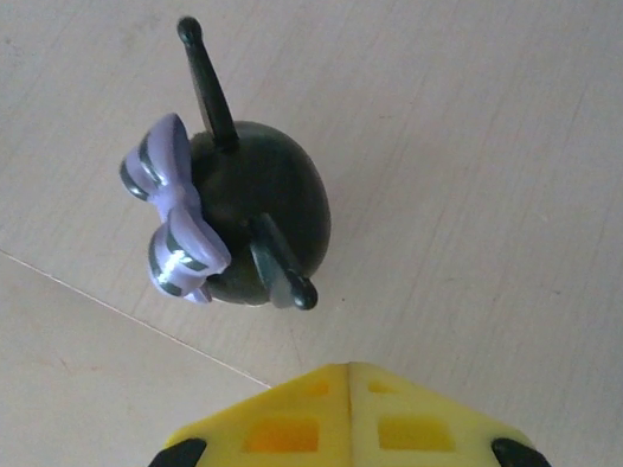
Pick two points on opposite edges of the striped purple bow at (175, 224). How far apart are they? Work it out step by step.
Real size ≈ 3.1 cm
Endpoints: (144, 137), (203, 302)
Apparent size = √((203 - 144)² + (302 - 137)²) = 175 px
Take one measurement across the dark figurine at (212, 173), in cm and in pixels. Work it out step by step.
Real size ≈ 3.1 cm
Endpoints: (136, 196), (300, 147)
Apparent size = √((300 - 136)² + (196 - 147)²) = 171 px
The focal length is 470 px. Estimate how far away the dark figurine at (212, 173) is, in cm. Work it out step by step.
Depth = focal length × real size / apparent size = 470 × 3.1 / 171 = 8.5 cm
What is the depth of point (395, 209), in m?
0.132
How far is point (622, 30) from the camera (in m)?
0.143
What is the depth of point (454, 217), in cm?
13.0
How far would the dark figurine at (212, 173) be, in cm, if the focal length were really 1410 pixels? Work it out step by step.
Depth = focal length × real size / apparent size = 1410 × 3.1 / 171 = 25.6 cm
